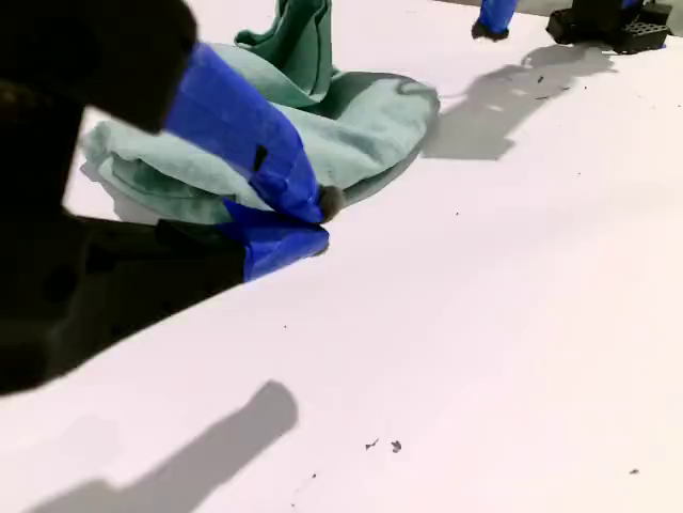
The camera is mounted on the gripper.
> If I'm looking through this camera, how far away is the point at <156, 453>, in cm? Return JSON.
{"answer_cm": 12.6}
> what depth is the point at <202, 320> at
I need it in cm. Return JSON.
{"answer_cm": 16.1}
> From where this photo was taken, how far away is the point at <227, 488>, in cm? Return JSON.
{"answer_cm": 12.0}
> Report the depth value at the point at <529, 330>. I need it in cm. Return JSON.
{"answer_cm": 16.4}
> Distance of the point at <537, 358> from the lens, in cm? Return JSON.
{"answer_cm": 15.5}
